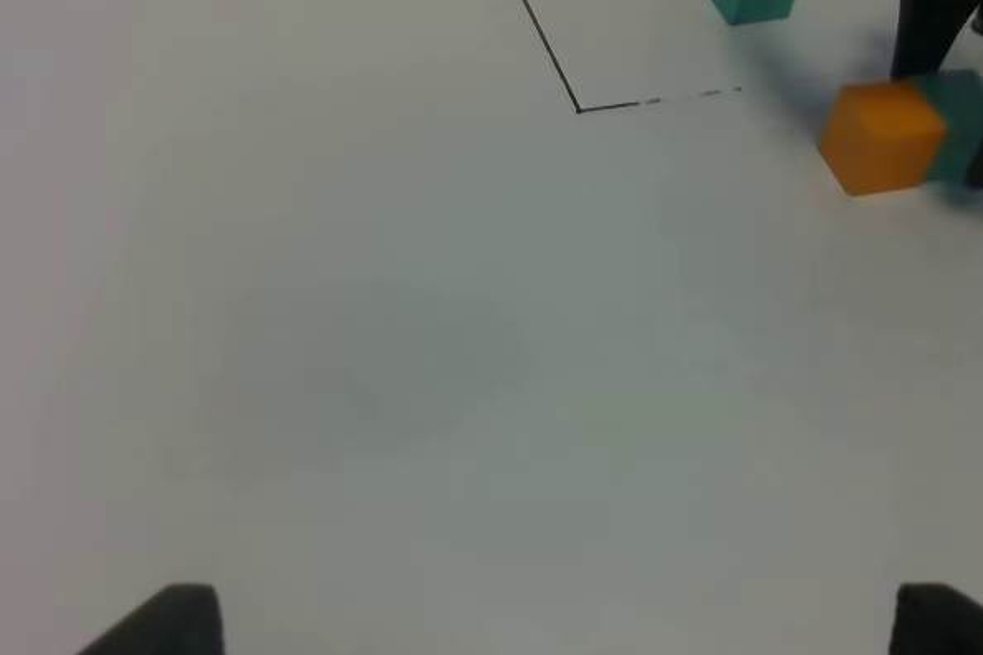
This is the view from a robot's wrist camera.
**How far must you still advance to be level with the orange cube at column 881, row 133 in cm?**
around 37.7 centimeters

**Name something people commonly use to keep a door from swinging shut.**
A doorstop

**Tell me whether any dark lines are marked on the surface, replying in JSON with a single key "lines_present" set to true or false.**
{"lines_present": true}

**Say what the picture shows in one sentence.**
It shows a mostly empty pale surface with a few coloured blocks and some thin dark lines near the top, seen from a gripper's camera.

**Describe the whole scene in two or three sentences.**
A plain, pale grey surface fills most of the view, with thin dark lines forming a corner near the top. At the upper right, an orange block sits against a green one beside some dark object, and part of another green block shows at the top edge. Two dark gripper tips poke in at the bottom corners.

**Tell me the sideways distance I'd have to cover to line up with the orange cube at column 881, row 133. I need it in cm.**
right by 15.9 centimeters

